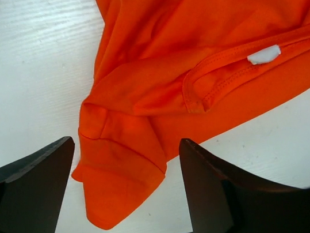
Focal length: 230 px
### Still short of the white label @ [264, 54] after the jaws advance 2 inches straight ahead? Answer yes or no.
yes

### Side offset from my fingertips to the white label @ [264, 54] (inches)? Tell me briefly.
Maybe 5.2 inches to the right.

